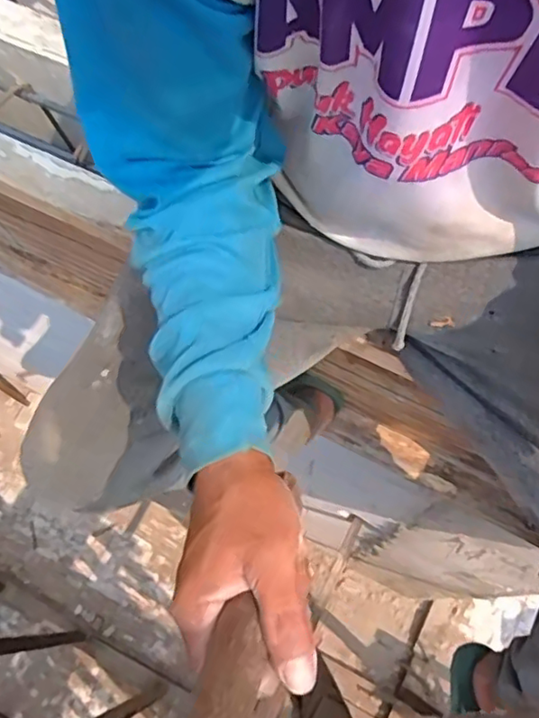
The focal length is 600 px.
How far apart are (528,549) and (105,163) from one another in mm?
1262

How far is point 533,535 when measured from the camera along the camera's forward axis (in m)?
0.89

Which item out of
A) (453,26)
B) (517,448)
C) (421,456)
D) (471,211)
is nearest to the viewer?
(453,26)

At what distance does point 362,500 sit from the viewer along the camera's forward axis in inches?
62.12

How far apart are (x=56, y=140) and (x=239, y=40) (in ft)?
2.45

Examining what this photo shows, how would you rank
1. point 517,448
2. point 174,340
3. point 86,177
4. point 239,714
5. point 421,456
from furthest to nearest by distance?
point 421,456, point 86,177, point 517,448, point 174,340, point 239,714

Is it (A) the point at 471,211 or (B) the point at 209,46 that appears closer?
(B) the point at 209,46

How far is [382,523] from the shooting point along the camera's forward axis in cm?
170.3

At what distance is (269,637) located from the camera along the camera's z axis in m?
0.28

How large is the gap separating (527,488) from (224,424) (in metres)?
0.29

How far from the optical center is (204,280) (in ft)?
1.22

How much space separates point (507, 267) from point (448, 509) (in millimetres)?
930

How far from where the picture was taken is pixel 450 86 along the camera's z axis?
298mm

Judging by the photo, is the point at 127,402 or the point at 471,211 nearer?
the point at 471,211

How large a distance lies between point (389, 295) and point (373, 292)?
0.01 metres

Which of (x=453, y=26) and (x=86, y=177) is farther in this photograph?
(x=86, y=177)

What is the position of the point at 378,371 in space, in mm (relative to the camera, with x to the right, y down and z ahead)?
(137, 16, 758)

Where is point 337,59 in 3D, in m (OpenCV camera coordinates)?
(0.035, -0.154, 0.308)

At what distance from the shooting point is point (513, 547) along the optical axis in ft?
4.40

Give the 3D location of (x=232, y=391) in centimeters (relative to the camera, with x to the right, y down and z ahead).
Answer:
(-2.1, 1.8, 33.8)

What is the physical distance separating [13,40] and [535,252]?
725mm

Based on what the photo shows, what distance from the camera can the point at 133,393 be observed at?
20.18 inches

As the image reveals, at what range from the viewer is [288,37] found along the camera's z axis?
31.4 centimetres
